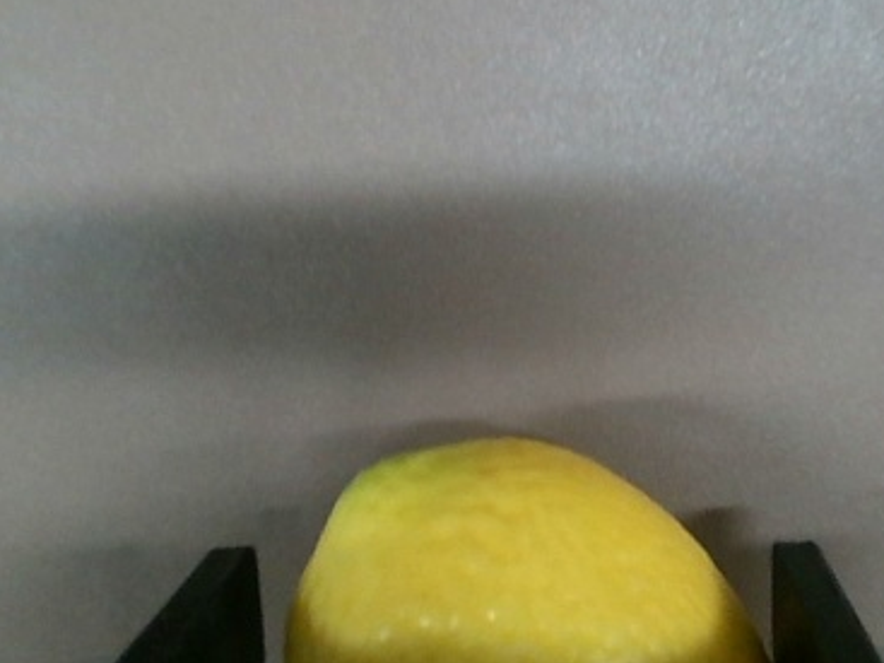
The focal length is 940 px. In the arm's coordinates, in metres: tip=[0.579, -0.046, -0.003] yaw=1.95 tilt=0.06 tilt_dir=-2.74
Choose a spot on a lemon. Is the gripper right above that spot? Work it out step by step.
Lemon: pixel (526, 623)
Going straight down, the gripper lands at: (518, 565)
Error right in the image ≈ 0.004 m
Error up in the image ≈ 0.012 m, after correcting for the viewing angle (in raw pixels, the point is below the landing spot)
Image right, in the arm's axes = (cos(yaw), sin(yaw)) = (cos(1.95), sin(1.95)) = (-0.370, 0.929)
Image up, in the arm's axes = (-sin(yaw), cos(yaw)) = (-0.929, -0.370)
Move = error right × image right + error up × image up = 0.004 × (-0.370, 0.929) + 0.012 × (-0.929, -0.370) = (-0.013, -0.001) m
Target = tip + move = (0.579, -0.046) + (-0.013, -0.001) = (0.566, -0.047) m
Length of the move = √((-0.013)² + (-0.001)²) = 0.013 m
Lined up (within 0.02 m)? 0.013 < 0.02, so yes
